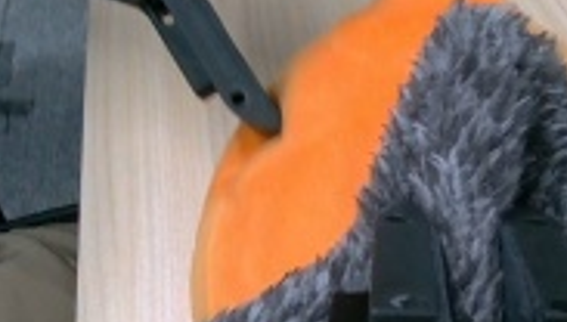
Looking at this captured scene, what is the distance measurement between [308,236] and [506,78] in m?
0.043

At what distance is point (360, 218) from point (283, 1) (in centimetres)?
25.9

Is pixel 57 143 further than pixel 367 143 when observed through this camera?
Yes

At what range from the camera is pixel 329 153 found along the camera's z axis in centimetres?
11.7

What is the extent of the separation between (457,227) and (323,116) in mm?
48

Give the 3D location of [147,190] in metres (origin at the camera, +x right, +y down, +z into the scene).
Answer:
(-0.053, 0.012, 0.279)

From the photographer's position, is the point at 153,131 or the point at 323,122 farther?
the point at 153,131

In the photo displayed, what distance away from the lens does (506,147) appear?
83mm

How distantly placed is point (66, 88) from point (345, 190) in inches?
54.04

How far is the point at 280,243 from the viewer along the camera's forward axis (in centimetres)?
11.3

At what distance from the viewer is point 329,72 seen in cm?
13.2

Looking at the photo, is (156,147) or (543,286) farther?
(156,147)

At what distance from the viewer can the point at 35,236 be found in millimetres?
392

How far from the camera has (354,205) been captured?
10.8 cm

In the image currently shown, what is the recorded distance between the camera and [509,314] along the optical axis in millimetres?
74

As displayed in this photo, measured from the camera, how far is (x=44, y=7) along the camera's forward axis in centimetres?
160.4

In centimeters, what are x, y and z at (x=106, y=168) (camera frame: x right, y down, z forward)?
(-7.1, 0.4, 29.2)

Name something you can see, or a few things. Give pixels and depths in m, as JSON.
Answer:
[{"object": "orange ball", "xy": [295, 174], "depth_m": 0.119}]
